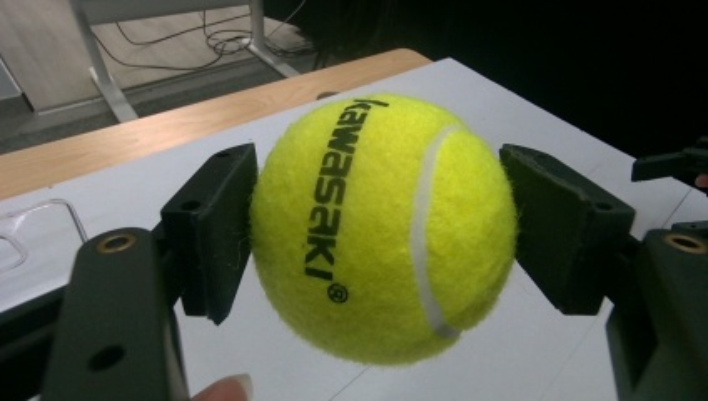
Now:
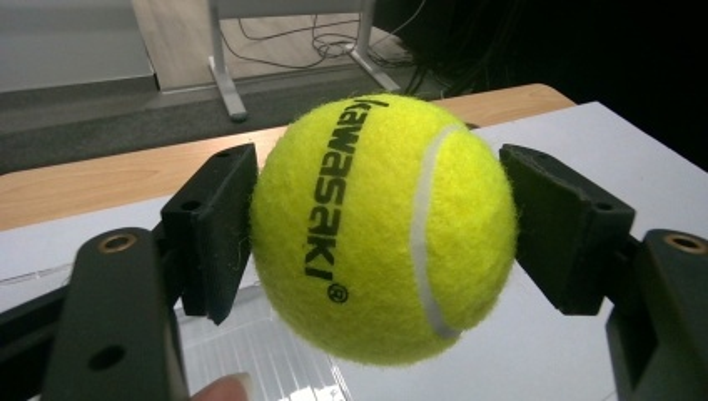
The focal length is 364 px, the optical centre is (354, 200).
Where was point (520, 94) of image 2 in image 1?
[384, 59]
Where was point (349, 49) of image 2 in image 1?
[246, 43]
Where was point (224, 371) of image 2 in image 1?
hidden
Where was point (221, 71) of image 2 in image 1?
[105, 81]
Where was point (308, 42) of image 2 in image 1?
[201, 41]
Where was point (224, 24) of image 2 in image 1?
[101, 30]
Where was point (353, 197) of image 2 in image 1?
moved
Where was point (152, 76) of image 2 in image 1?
[21, 96]
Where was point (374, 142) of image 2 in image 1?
moved
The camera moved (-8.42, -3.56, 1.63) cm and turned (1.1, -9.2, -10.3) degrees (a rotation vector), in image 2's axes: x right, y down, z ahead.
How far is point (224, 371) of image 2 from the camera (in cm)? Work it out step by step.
In image 1: hidden, so can't triangulate
Estimated depth ≈ 23.4 cm
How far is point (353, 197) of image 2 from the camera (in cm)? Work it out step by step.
In image 1: it moved, so can't triangulate
Estimated depth ≈ 7.8 cm
